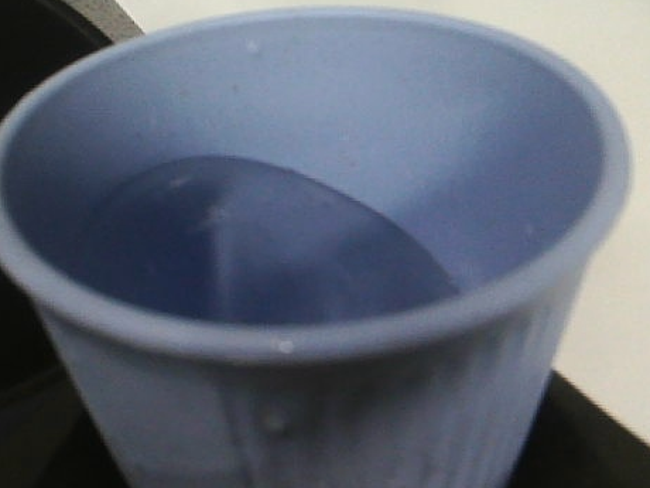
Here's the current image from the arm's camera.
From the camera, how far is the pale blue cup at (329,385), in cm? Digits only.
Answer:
6.6
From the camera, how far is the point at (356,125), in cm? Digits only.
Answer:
13.0
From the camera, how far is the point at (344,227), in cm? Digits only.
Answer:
13.9
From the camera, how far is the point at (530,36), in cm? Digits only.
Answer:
33.5
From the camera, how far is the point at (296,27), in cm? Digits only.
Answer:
12.1
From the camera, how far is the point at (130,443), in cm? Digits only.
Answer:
8.1
